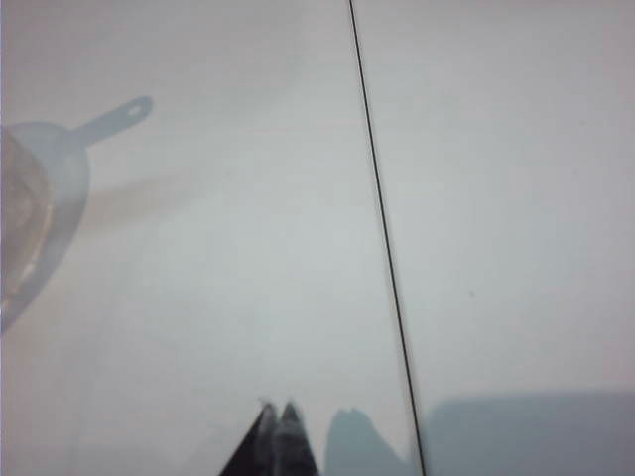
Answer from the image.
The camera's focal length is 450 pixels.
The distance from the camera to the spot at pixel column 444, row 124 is 175 millimetres.
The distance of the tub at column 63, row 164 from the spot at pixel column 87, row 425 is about 141 millimetres.
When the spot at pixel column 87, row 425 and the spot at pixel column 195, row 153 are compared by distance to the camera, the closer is the spot at pixel column 87, row 425.
